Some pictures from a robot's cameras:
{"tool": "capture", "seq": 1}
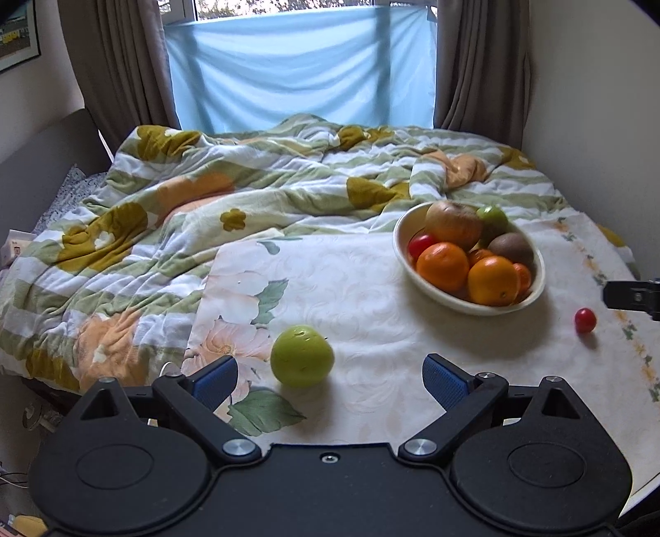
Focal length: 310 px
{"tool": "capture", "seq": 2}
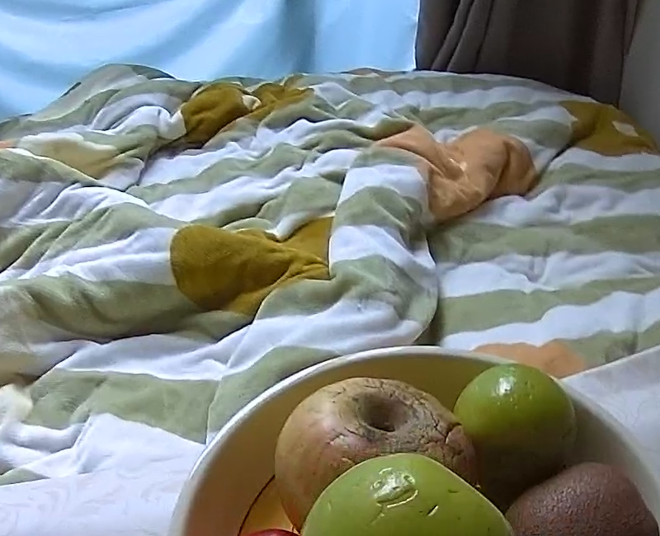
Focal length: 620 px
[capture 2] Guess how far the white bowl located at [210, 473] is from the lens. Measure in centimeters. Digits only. 22.1
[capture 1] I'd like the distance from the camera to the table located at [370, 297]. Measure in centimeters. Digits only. 33.3
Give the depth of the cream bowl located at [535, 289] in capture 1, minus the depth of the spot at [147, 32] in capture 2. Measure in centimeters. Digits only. -95.5
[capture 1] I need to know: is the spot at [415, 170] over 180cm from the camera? no
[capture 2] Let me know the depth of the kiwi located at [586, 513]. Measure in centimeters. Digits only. 18.8
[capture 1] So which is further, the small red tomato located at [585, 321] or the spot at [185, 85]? spot at [185, 85]
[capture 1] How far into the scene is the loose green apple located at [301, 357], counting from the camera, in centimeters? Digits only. 24.1
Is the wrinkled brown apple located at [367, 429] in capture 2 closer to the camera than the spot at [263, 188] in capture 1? yes
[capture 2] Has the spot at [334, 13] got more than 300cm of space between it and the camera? no
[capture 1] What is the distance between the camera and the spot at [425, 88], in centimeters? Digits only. 125.4
